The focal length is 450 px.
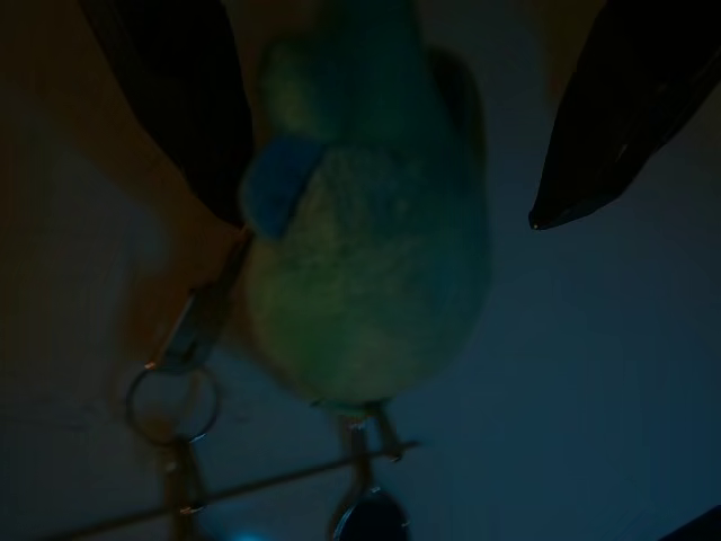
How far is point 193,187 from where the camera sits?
0.282 feet

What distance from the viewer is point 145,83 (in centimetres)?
6.9

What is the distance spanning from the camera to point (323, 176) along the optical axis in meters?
0.083

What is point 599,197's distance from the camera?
9.3cm
